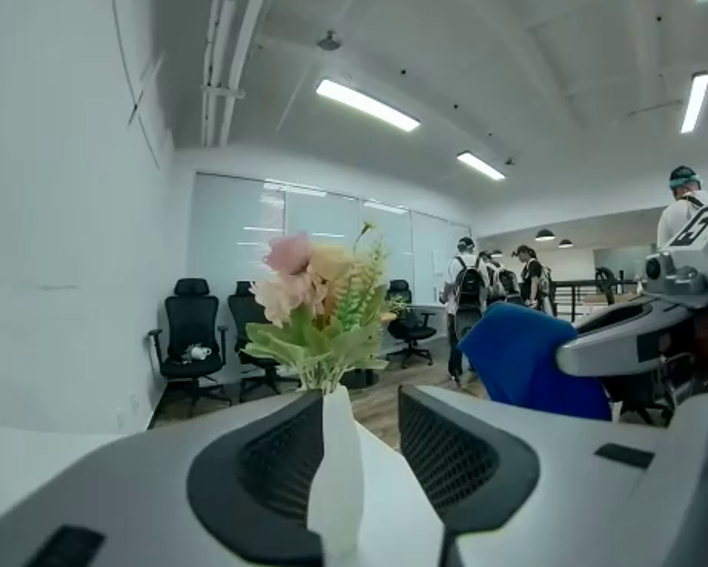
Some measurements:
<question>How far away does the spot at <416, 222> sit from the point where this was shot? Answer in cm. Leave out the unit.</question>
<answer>400.1</answer>
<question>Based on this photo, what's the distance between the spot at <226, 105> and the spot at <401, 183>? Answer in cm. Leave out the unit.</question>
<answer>298.0</answer>
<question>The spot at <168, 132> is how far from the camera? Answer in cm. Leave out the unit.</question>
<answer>165.9</answer>
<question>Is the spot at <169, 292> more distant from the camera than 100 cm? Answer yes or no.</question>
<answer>Yes</answer>
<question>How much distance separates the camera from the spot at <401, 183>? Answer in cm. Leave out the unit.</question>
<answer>384.8</answer>
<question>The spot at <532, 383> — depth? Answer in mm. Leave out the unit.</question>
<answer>131</answer>
